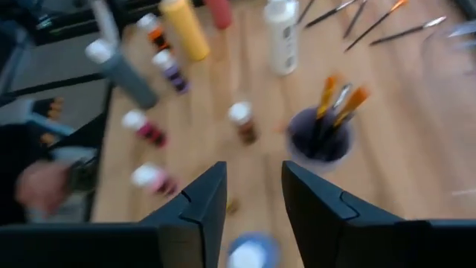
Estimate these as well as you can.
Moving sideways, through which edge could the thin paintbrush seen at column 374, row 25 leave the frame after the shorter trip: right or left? Right
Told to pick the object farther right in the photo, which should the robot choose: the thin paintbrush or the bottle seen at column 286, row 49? The thin paintbrush
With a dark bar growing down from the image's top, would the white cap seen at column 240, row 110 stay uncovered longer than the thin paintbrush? Yes
